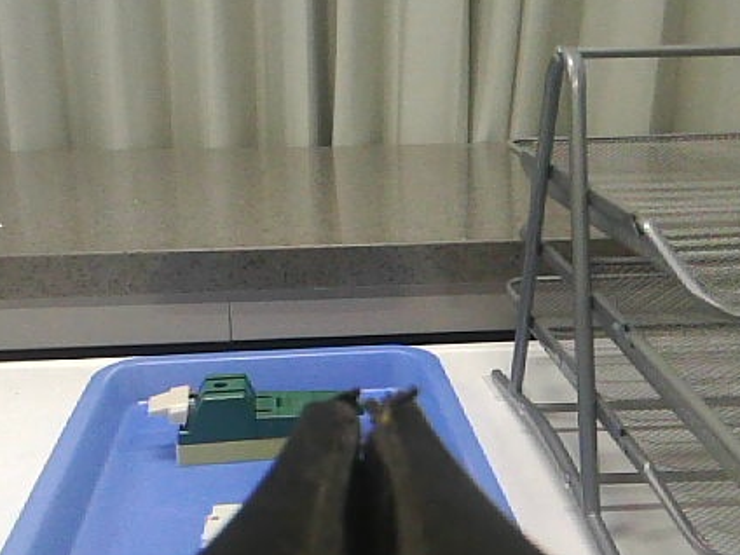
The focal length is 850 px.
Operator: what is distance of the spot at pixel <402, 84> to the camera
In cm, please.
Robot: 124 cm
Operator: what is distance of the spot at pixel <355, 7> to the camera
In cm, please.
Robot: 122 cm
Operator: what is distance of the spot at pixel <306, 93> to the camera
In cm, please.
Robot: 124 cm
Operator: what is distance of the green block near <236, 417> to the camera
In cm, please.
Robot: 56 cm
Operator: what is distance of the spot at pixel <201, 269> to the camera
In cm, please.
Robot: 73 cm
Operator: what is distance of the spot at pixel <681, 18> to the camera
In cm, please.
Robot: 125 cm
